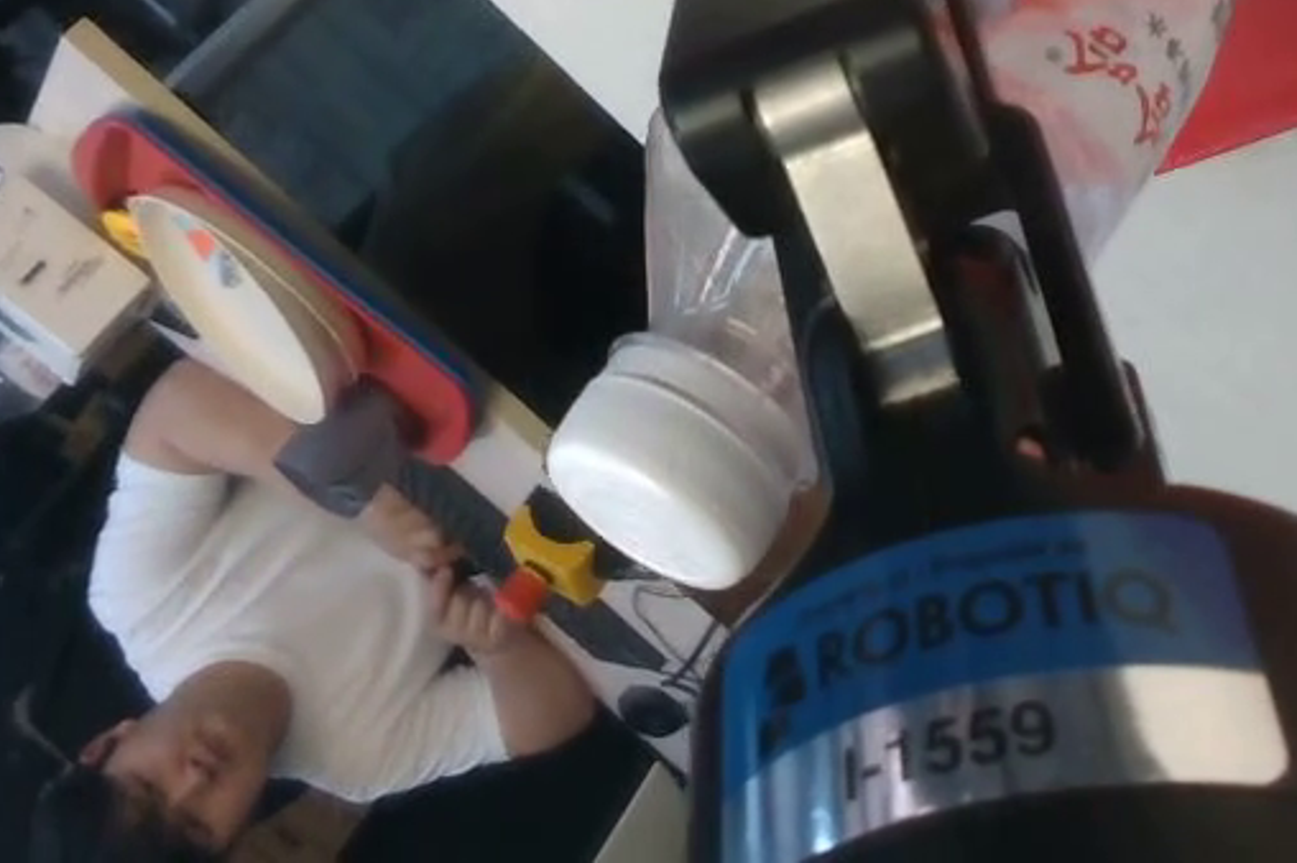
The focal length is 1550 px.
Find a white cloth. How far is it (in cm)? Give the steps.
Position in the image: (215, 568)
Endpoints: (108, 520), (497, 760)
Size in the image = √((497 − 108)² + (760 − 520)²) = 457 px
Real size ≈ 53.6 cm
Distance = focal length × real size ÷ size in the image = 1550 × 53.6 ÷ 457 = 181.8 cm
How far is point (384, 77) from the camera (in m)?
2.669
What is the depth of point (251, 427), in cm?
164.6
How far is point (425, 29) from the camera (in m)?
2.465
